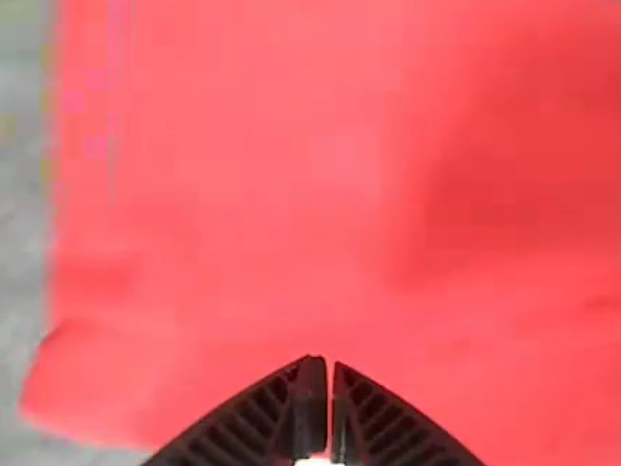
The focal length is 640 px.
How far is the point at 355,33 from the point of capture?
0.528ft

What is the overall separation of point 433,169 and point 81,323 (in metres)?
0.116

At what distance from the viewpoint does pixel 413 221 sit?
0.567 feet

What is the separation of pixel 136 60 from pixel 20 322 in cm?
9.3

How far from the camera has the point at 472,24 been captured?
156mm

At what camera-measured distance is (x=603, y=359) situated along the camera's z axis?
7.47 inches

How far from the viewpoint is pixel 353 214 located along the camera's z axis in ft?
0.573

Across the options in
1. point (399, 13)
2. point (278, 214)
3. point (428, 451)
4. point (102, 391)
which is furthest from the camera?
point (102, 391)

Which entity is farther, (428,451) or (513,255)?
(513,255)

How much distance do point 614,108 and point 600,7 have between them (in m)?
0.025

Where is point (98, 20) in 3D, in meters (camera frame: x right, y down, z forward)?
(-0.052, -0.052, 0.168)

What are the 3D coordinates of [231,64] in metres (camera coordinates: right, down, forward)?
(-0.020, -0.042, 0.168)

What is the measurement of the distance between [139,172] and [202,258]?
2.9 cm

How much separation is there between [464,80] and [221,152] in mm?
66

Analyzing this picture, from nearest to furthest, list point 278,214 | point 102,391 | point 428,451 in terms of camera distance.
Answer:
point 428,451, point 278,214, point 102,391

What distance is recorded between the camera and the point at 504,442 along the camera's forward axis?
20.7 cm

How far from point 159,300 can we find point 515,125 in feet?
0.369

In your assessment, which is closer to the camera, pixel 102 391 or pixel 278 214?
pixel 278 214

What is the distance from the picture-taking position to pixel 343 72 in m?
0.164

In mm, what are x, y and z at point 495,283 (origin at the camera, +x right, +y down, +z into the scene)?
(52, 14, 174)

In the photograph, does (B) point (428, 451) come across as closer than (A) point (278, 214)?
Yes

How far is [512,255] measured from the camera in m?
0.171

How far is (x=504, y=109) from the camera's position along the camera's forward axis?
162mm
